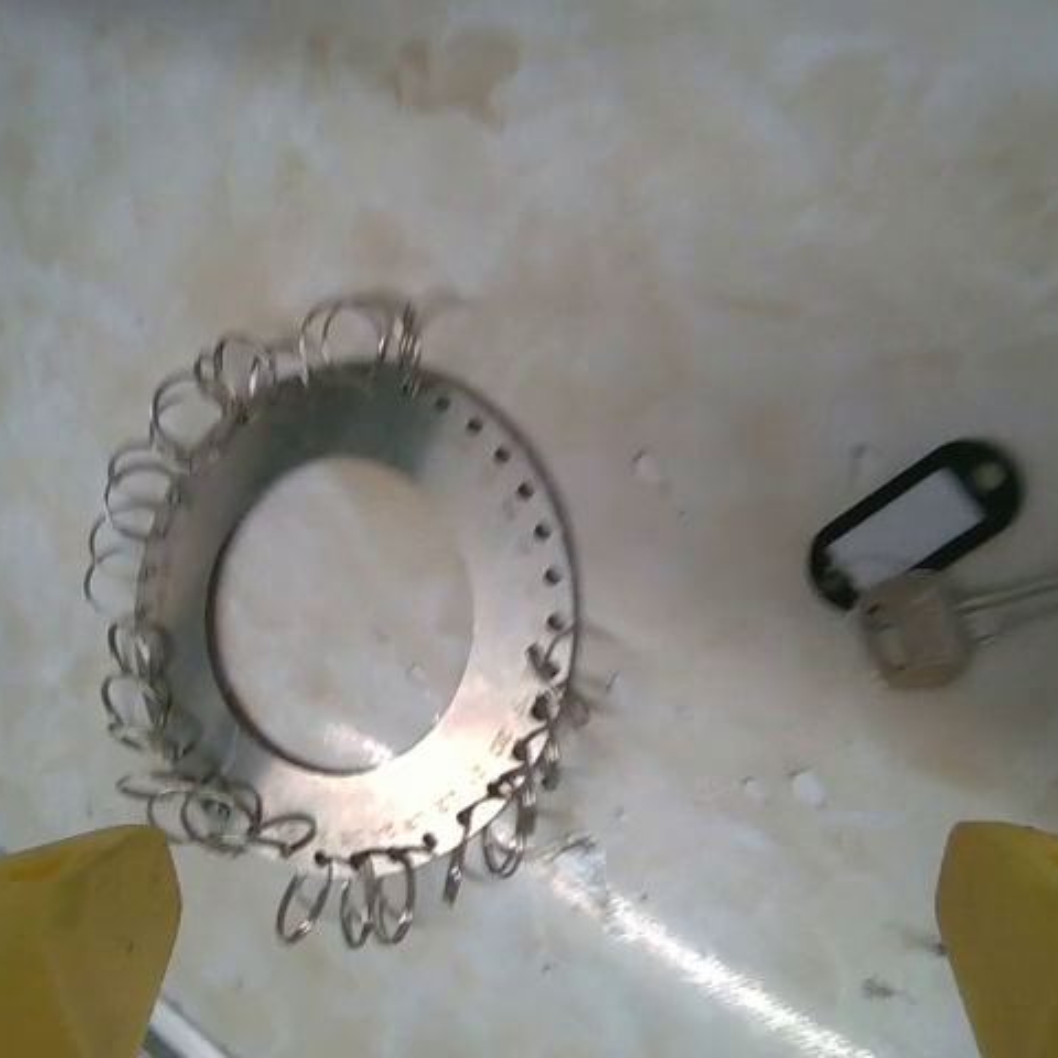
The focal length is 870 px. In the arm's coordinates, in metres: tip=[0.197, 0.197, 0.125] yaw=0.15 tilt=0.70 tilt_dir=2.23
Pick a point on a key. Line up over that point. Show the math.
Key: pixel (922, 627)
Going straight down, the gripper lands at: (743, 758)
Offset right in the picture ≈ 0.040 m
Offset up in the picture ≈ 0.029 m
Picture right, in the arm's axes = (cos(yaw), sin(yaw)) = (cos(0.15), sin(0.15)) = (0.989, 0.149)
Picture up, in the arm's axes = (-sin(yaw), cos(yaw)) = (-0.149, 0.989)
Move = offset right × picture right + offset up × picture up = 0.040 × (0.989, 0.149) + 0.029 × (-0.149, 0.989) = (0.035, 0.035) m
Target = tip + move = (0.197, 0.197) + (0.035, 0.035) = (0.232, 0.232) m
Length of the move = √(0.035² + 0.035²) = 0.049 m
Lined up before the move (within 0.02 m)? 0.049 ≥ 0.02, so no
